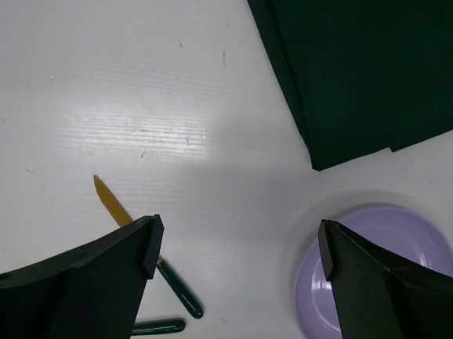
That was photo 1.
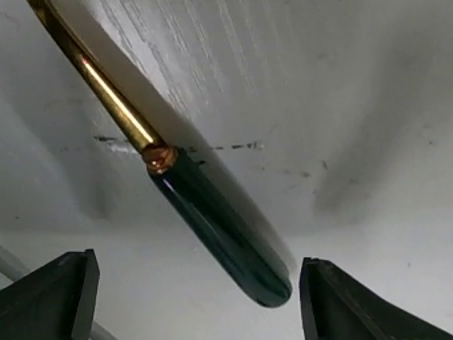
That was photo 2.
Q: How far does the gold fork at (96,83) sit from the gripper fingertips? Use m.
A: 0.063
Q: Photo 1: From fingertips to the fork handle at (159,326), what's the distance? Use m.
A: 0.263
